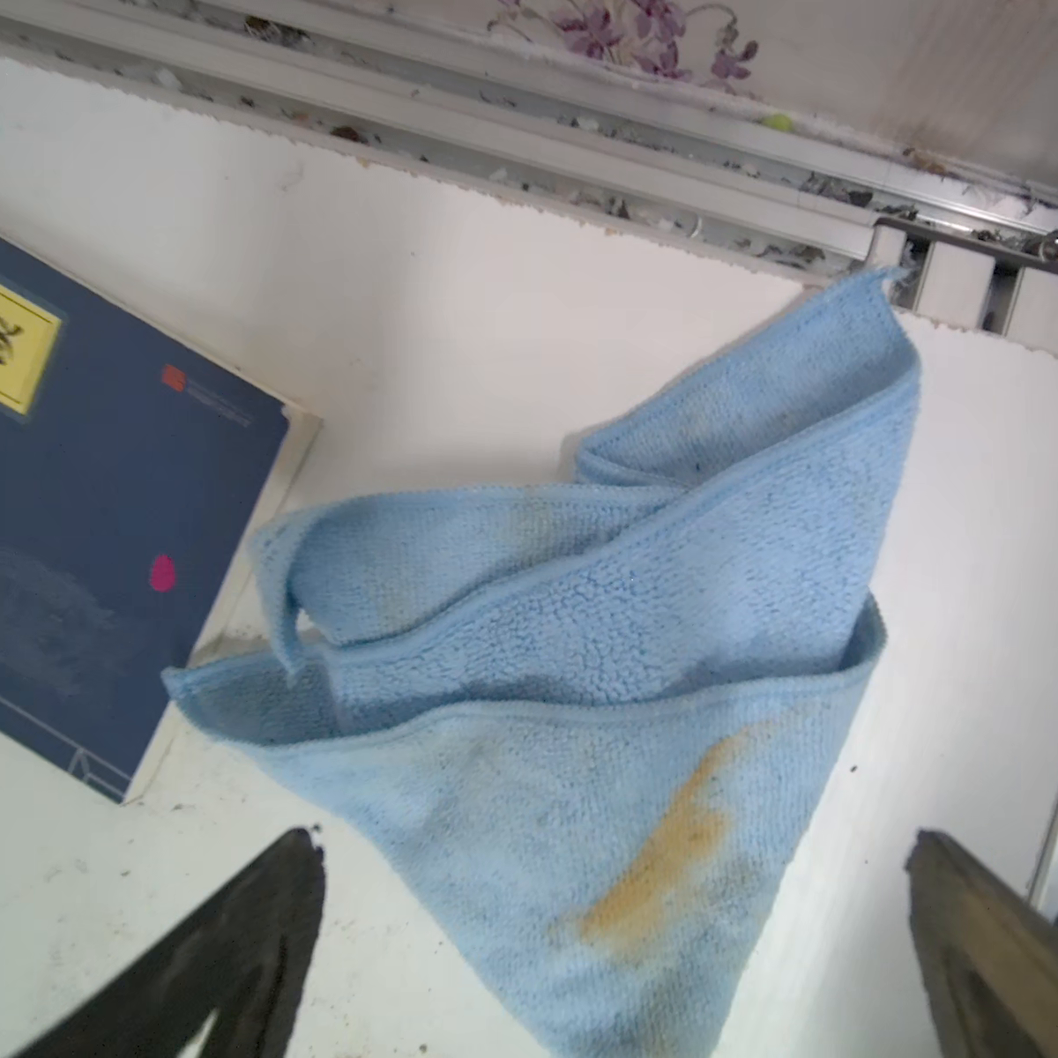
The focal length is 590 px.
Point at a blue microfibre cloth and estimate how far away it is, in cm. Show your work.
Pixel: (565, 699)
Opposite edges: (528, 487), (736, 981)
Span in pixels = sqrt((736 - 528)**2 + (981 - 487)**2) = 536 px
Real span ~ 14.2 cm
Distance = focal length * real span / span in pixels = 590 * 14.2 / 536 = 15.6 cm
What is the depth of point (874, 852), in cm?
18.2
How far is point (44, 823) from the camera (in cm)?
19.2
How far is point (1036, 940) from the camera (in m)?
0.07
